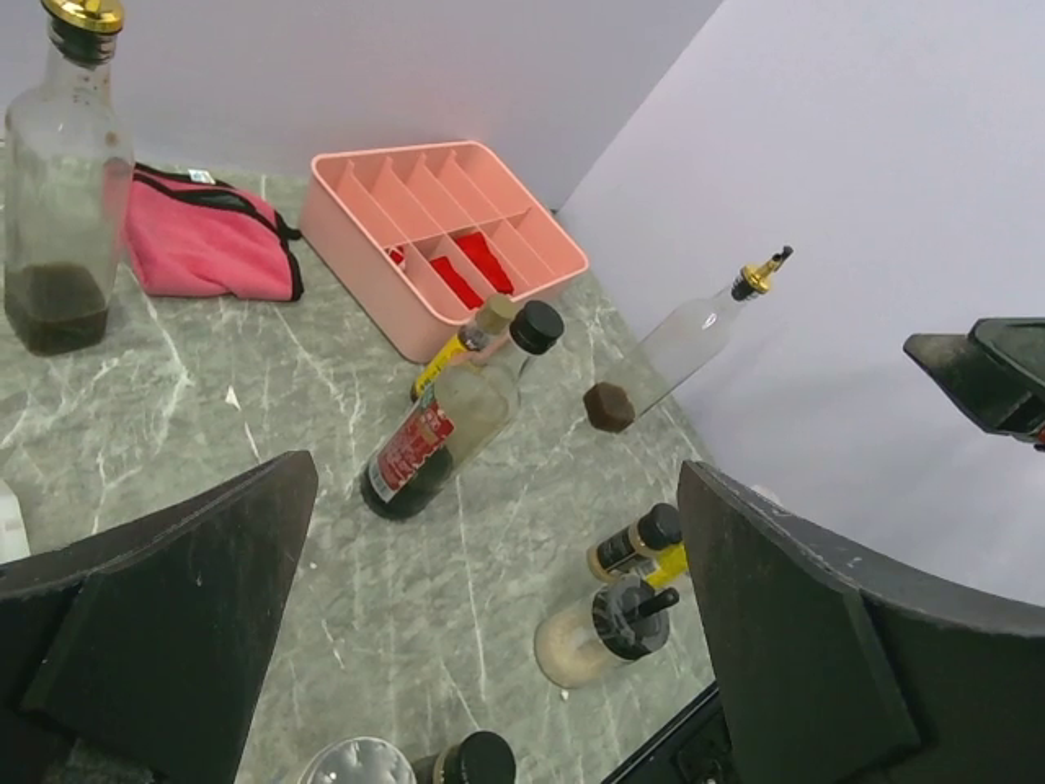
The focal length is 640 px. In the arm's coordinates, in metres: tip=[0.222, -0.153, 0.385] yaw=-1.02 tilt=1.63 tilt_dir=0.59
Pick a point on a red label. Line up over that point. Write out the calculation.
Red label: pixel (426, 428)
Going straight down, the gripper lands at: (184, 782)
Error right in the picture: about 0.070 m
Error up in the picture: about 0.217 m
Picture right, in the arm's axes = (cos(yaw), sin(yaw)) = (cos(-1.02), sin(-1.02)) = (0.523, -0.852)
Picture up, in the arm's axes = (-sin(yaw), cos(yaw)) = (0.852, 0.523)
Move = error right * picture right + error up * picture up = 0.070 * (0.523, -0.852) + 0.217 * (0.852, 0.523) = (0.221, 0.054) m
New position = tip + move = (0.222, -0.153) + (0.221, 0.054) = (0.443, -0.099) m
Length of the move = sqrt(0.221^2 + 0.054^2) = 0.228 m
Lined up before moving (within 0.02 m)? 0.228 >= 0.02, so no
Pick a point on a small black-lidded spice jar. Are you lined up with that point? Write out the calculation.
Small black-lidded spice jar: pixel (480, 760)
Going straight down, the gripper lands at: (184, 782)
Error right in the picture: about 0.147 m
Error up in the picture: about 0.013 m
Picture right, in the arm's axes = (cos(yaw), sin(yaw)) = (cos(-1.02), sin(-1.02)) = (0.523, -0.852)
Picture up, in the arm's axes = (-sin(yaw), cos(yaw)) = (0.852, 0.523)
Move = error right * picture right + error up * picture up = 0.147 * (0.523, -0.852) + 0.013 * (0.852, 0.523) = (0.088, -0.118) m
New position = tip + move = (0.222, -0.153) + (0.088, -0.118) = (0.310, -0.271) m
Length of the move = sqrt(0.088^2 + (-0.118)^2) = 0.147 m
Lined up (within 0.02 m)? 0.147 >= 0.02, so no
